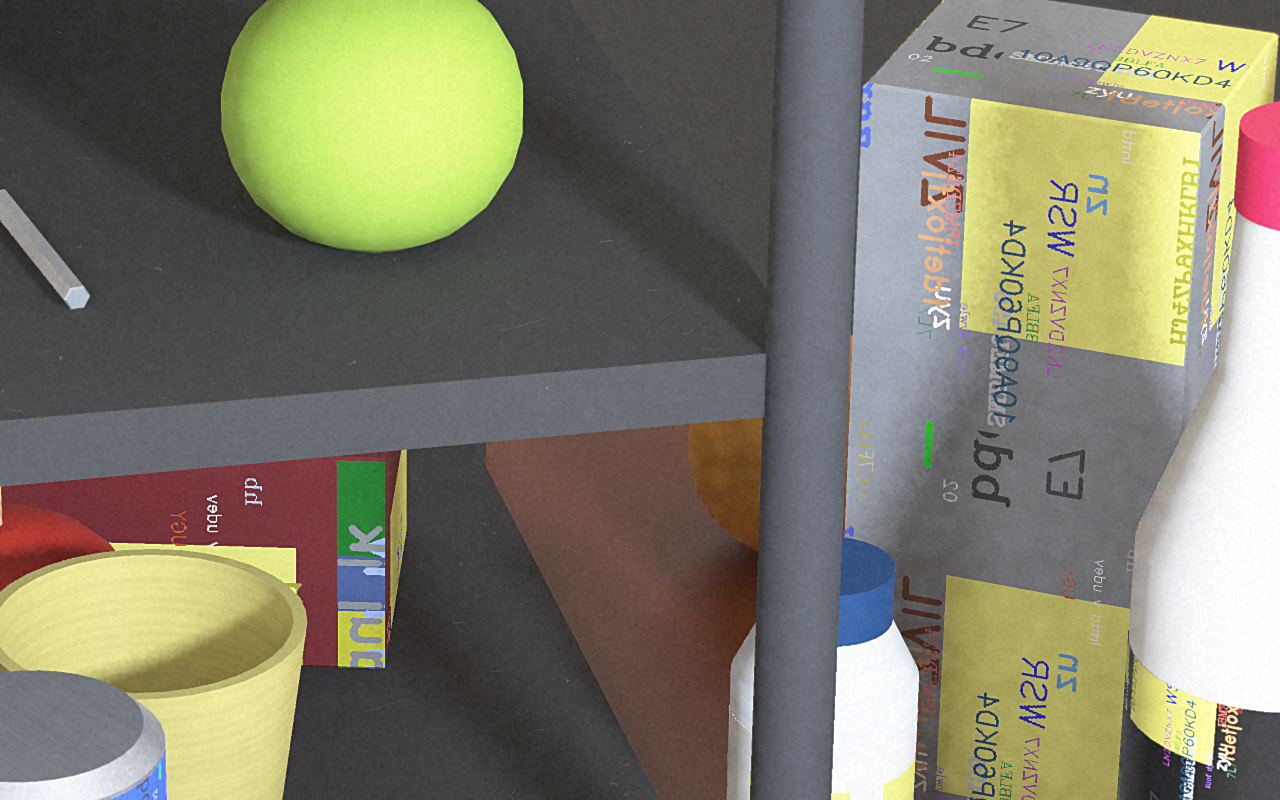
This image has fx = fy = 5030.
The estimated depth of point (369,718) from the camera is 122.3 cm.
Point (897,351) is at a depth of 116.3 cm.
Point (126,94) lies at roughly 114.7 cm from the camera.
